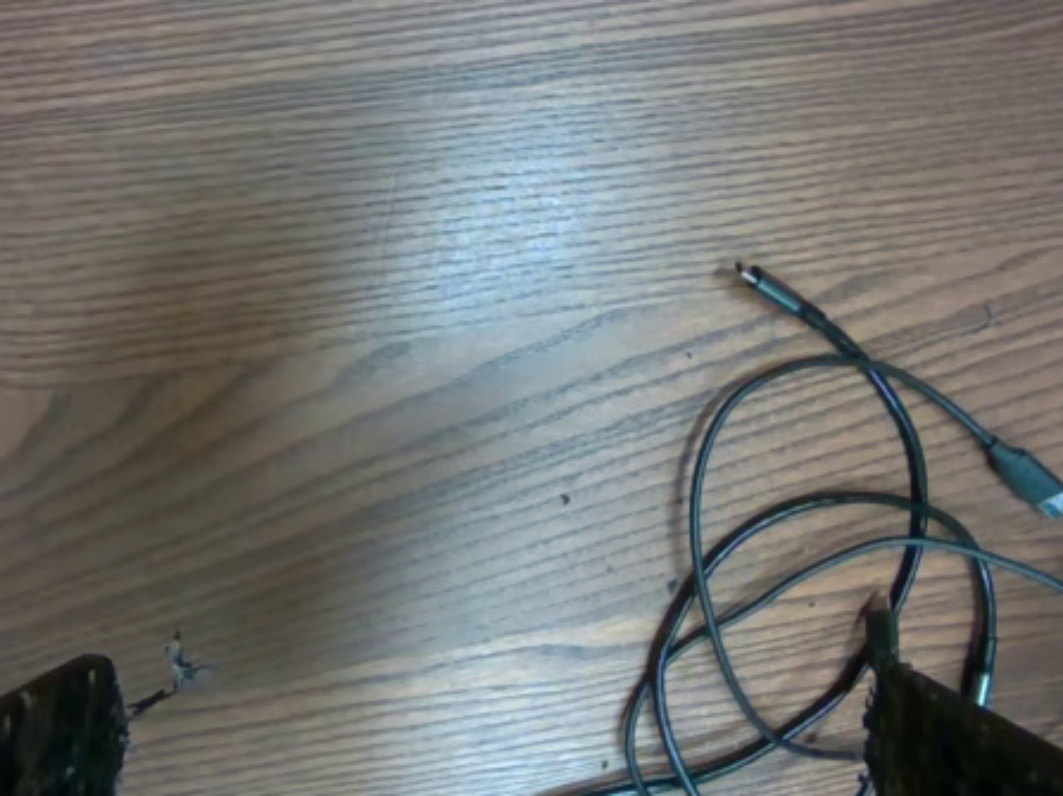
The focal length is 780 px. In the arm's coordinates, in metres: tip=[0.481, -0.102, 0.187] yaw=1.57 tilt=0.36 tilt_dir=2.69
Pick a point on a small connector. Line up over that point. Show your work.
Small connector: at (1023, 474)
Spot straight below the gripper: (419, 447)
Error right in the picture ≈ 0.245 m
Error up in the picture ≈ -0.013 m
Picture right, in the arm's axes = (cos(yaw), sin(yaw)) = (cos(1.57), sin(1.57)) = (0.001, 1.000)
Picture up, in the arm's axes = (-sin(yaw), cos(yaw)) = (-1.000, 0.001)
Move = error right × picture right + error up × picture up = 0.245 × (0.001, 1.000) + (-0.013) × (-1.000, 0.001) = (0.013, 0.245) m
Goal = tip + move = (0.481, -0.102) + (0.013, 0.245) = (0.494, 0.143) m
Distance to move = √(0.013² + 0.245²) = 0.245 m
Lined up before moving (within 0.02 m)? 0.245 ≥ 0.02, so no
